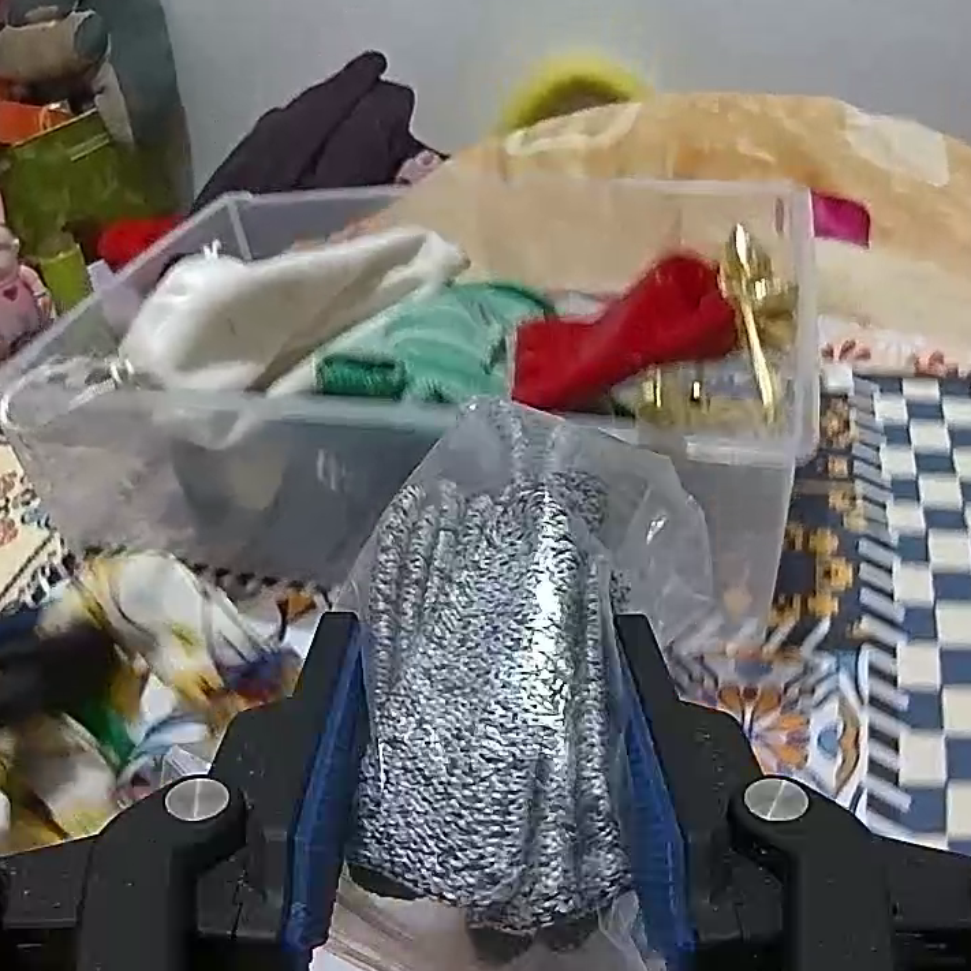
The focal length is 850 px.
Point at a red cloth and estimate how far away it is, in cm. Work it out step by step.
Location: (671, 317)
Endpoints: (514, 374), (723, 296)
Size in pixels = √((723 − 514)² + (374 − 296)²) = 223 px
Physical size ≈ 5.9 cm
Depth = focal length × physical size / size in pixels = 850 × 5.9 / 223 = 22.5 cm
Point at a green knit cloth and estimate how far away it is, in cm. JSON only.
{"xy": [434, 348], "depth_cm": 23.2}
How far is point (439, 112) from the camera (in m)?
1.642
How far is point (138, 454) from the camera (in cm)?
24.6
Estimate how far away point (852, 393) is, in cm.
30.1
